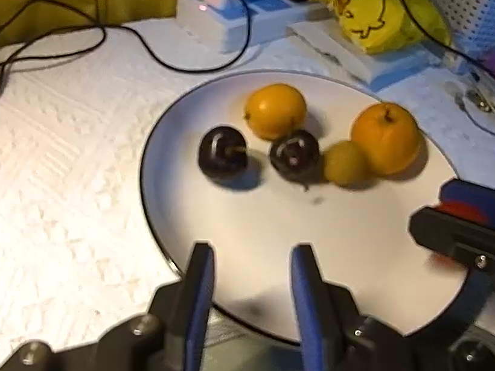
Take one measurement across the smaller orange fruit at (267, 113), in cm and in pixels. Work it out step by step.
True size: about 3.6 cm
Endpoints: (246, 123), (304, 98)
Size in the image = sqrt((304 - 246)^2 + (123 - 98)^2) = 63 px
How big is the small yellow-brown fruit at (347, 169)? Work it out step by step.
True size: about 2.6 cm
Endpoints: (347, 140), (347, 187)
Size in the image = 187 - 140 = 47 px
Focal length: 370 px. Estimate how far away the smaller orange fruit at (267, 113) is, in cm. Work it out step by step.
Depth = focal length * true size / size in the image = 370 * 3.6 / 63 = 21.1 cm
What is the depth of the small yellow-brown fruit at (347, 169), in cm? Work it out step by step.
Depth = focal length * true size / size in the image = 370 * 2.6 / 47 = 20.5 cm
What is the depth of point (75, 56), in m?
0.260
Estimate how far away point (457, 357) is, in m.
0.065
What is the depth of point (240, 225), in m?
0.179
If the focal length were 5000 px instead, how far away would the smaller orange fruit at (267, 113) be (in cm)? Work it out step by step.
Depth = focal length * true size / size in the image = 5000 * 3.6 / 63 = 285.7 cm
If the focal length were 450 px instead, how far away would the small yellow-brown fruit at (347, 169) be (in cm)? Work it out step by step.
Depth = focal length * true size / size in the image = 450 * 2.6 / 47 = 24.9 cm
